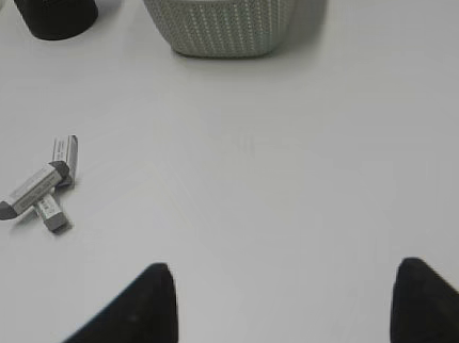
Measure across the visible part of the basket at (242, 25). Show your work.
Actual size ≈ 13.8 cm
Opposite edges: (146, 6), (293, 6)
Size in pixels = 293 - 146 = 147 px
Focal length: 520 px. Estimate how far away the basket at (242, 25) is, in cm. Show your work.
Depth = focal length * actual size / size in pixels = 520 * 13.8 / 147 = 48.8 cm
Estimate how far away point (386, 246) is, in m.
0.382
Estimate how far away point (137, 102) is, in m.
0.500
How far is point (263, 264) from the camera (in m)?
0.380
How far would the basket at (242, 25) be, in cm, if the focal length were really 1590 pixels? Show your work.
Depth = focal length * actual size / size in pixels = 1590 * 13.8 / 147 = 149.3 cm
